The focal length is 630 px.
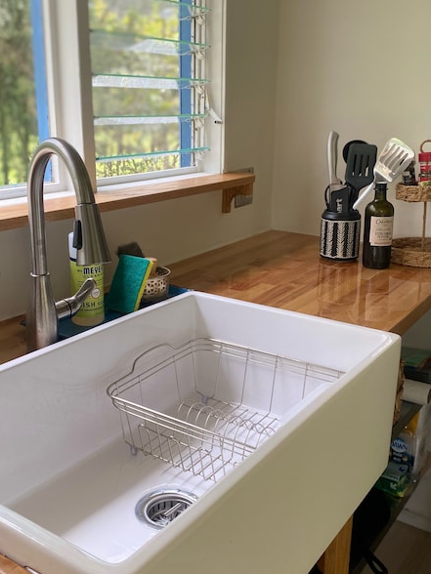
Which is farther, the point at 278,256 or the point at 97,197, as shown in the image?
the point at 278,256

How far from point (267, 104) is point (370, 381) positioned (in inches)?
47.6

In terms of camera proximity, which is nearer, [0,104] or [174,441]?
[174,441]

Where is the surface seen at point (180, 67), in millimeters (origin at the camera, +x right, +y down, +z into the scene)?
(-101, -628, 1792)

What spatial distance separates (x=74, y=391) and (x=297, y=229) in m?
1.19

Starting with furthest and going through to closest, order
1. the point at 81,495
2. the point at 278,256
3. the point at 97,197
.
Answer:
the point at 278,256 > the point at 97,197 > the point at 81,495

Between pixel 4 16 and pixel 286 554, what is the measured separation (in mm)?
3474

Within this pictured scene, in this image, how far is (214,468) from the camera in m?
1.06

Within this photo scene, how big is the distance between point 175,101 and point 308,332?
95cm

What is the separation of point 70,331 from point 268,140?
3.65ft

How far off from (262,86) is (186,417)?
1136 mm

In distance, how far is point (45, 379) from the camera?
3.23 feet

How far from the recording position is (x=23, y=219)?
1.15m

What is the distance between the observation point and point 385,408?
1.11m

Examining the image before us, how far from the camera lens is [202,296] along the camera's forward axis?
1.35 meters

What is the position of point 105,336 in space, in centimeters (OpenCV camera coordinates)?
(-20, 9, 110)

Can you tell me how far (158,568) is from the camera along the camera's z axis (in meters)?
0.55

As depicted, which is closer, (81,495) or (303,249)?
(81,495)

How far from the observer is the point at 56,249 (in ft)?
4.38

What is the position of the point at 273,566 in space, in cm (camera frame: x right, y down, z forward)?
(7, 34, 77)

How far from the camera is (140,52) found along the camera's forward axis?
5.36 ft

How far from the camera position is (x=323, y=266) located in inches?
65.5

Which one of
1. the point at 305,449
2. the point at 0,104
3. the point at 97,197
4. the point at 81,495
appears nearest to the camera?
the point at 305,449
